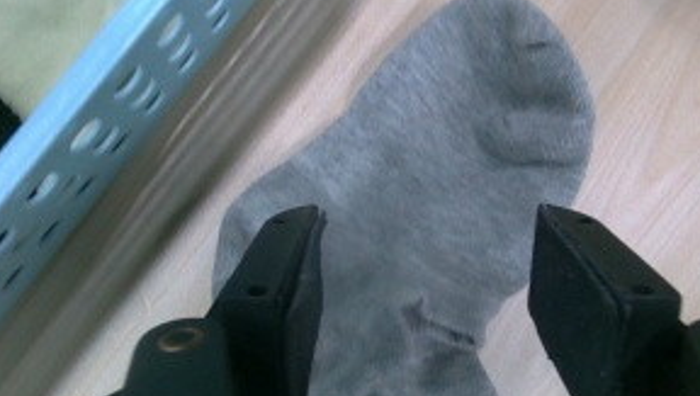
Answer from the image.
(1) Point (545,370) or point (173,81): which one is nearer the camera? Reply in plain English.
Solution: Of point (173,81) and point (545,370), the one nearer the lens is point (173,81).
(2) What's the camera depth reading for point (137,253)? Reply in plain English.
Solution: The estimated depth of point (137,253) from the camera is 172mm.
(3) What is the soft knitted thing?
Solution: A sock
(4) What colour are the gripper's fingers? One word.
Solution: Black
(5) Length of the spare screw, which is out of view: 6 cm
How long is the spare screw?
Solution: The spare screw is 6 cm long.
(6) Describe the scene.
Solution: A grey sock lies on a pale wood-grain surface, between two black gripper fingers. At the upper left, a light blue strip with rows of holes runs diagonally, with something pale green beyond it.
(7) What's the distance from my viewpoint to the soft grey knitted sock @ (446,239)? Reply in plain English.
Solution: In this image, the depth of the soft grey knitted sock @ (446,239) is roughly 178mm.
